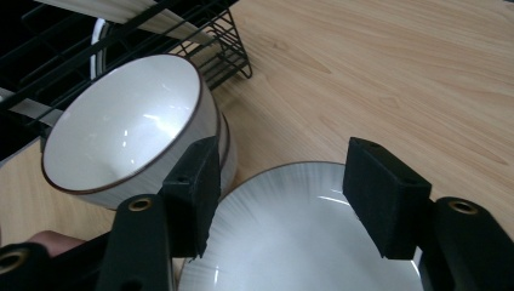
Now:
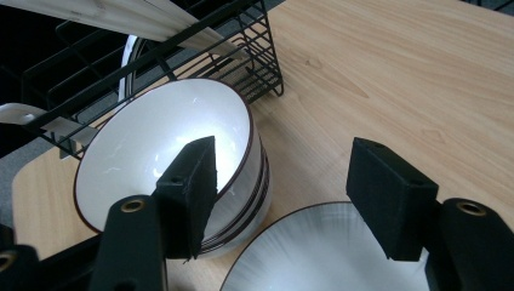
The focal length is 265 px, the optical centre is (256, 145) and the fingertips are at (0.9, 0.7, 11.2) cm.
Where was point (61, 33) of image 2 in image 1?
[27, 23]
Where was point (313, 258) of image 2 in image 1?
[277, 218]
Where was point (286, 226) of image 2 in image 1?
[249, 188]
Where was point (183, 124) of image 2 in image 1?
[149, 102]
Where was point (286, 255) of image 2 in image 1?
[252, 216]
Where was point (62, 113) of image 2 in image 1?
[29, 95]
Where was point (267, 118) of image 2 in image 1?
[237, 99]
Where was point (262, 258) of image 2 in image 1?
[229, 221]
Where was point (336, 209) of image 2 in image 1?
[295, 169]
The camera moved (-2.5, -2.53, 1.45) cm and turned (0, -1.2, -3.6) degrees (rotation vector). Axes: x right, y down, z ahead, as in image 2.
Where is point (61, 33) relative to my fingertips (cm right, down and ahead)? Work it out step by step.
Same point in image 1: (27, 23)
Lens distortion: small
Without the rotation = (27, 23) rotated by (0, 1.2, 3.6) degrees = (44, 11)
Disparity in y = 11 − 33 = -22 px
Pixels from centre = 11 − 145 = -134 px
Depth = (focal length × move down − pixels from centre × move ahead) ÷ disparity = (265 × (-2.53) − (-134) × 1.45) ÷ (-22) = (-670.45 − (-194.3)) ÷ (-22) = -476.15 ÷ (-22) = 21.6 cm
Right of the camera ≈ -16.1 cm
Down from the camera ≈ -9.2 cm
From the fingertips = (right, down, depth) − fingertips = (-16.1, -9.2, 21.6) − (0.9, 0.7, 11.2) = (-17.0, -9.9, 10.4) cm
Between the fingers? no
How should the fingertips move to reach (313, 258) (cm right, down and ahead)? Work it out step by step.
Same point in image 1: (277, 218)
Lens distortion: small
Without the rotation = (277, 218) rotated by (0, 1.2, 3.6) degrees = (278, 219)
Disparity in y = 219 − 258 = -39 px
Pixels from centre = 219 − 145 = 74 px
Depth = (focal length × move down − pixels from centre × move ahead) ÷ disparity = (265 × (-2.53) − 74 × 1.45) ÷ (-39) = (-670.45 − 107.3) ÷ (-39) = -777.75 ÷ (-39) = 19.9 cm
Right of the camera = (x − centre x) × depth ÷ focal length = (313 − 256) × 19.9 ÷ 265 = 4.3 cm
Down from the camera = (y − centre y) × depth ÷ focal length = (258 − 145) × 19.9 ÷ 265 = 8.5 cm
From the fingertips = (right, down, depth) − fingertips = (4.3, 8.5, 19.9) − (0.9, 0.7, 11.2) = (3.4, 7.8, 8.7) cm
Between the fingers? no
